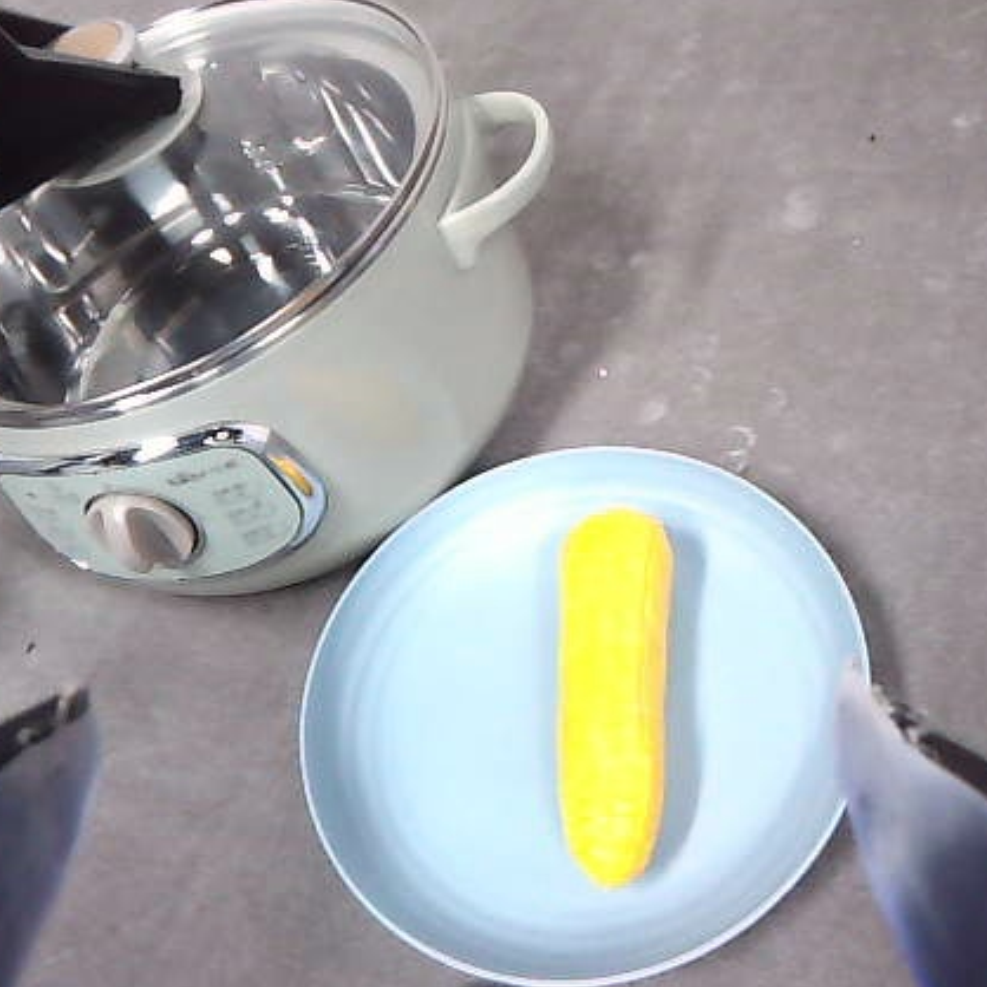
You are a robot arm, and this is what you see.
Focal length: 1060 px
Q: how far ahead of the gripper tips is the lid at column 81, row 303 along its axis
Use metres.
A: 0.368 m.
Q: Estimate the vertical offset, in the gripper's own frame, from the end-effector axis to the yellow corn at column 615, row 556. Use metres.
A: It's 0.078 m down in the gripper's frame.
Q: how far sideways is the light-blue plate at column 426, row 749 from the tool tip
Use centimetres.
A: 1.7 cm left, approximately.
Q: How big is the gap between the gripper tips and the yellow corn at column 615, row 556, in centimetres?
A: Something like 24.6 cm.
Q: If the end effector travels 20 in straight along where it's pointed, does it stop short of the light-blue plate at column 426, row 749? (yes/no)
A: no
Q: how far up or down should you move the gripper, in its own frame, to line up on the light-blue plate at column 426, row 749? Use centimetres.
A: It's 15.2 cm down.
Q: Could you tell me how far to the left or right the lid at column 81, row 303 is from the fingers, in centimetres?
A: Best guess: 17.6 cm left.
